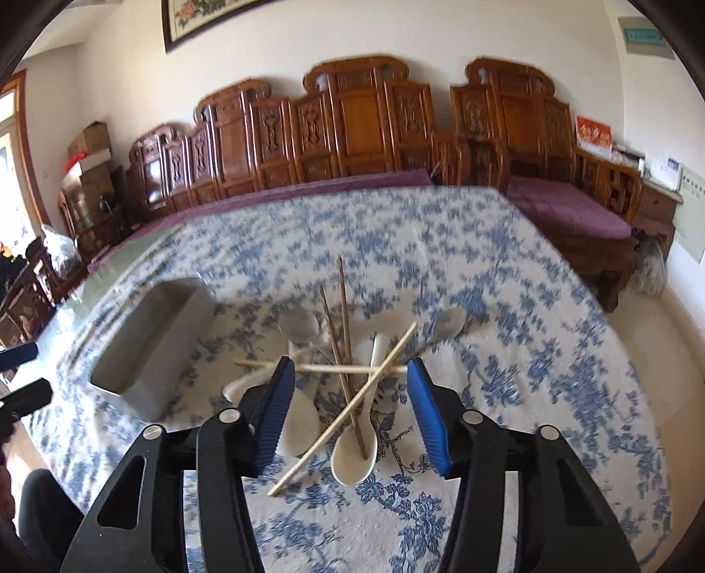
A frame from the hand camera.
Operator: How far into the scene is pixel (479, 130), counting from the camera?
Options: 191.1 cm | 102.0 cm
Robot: 102.0 cm
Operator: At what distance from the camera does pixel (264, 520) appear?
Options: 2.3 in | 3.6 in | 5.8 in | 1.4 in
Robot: 5.8 in
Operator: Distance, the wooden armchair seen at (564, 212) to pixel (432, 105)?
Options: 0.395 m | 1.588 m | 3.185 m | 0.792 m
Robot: 0.792 m
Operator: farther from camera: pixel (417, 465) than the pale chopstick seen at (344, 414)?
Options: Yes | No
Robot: No
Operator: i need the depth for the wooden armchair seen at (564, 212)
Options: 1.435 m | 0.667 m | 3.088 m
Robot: 0.667 m
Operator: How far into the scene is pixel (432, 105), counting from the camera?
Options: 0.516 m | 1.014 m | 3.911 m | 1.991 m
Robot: 1.014 m
